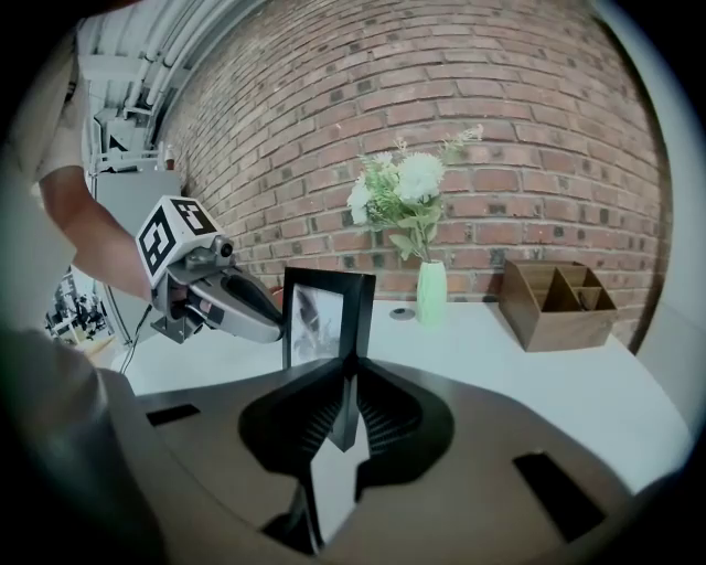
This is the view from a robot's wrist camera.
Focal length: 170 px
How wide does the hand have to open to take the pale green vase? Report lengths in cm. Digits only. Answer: 5.2
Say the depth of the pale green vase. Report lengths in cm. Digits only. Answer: 27.2
